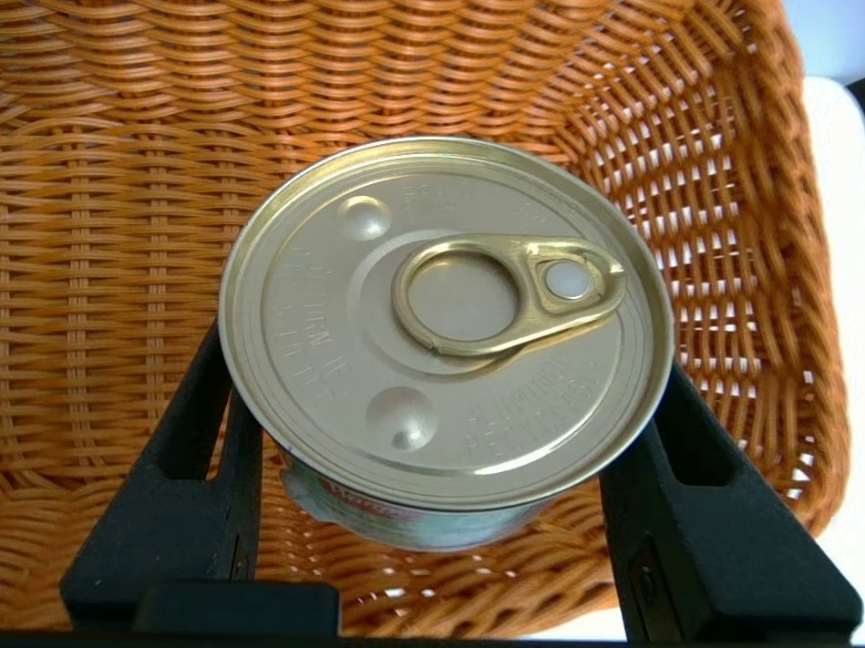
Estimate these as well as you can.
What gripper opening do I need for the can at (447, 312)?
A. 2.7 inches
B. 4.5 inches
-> A
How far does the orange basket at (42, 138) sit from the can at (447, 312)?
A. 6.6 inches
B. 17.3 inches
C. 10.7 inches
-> A
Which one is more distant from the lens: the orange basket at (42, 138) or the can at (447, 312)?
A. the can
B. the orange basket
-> B
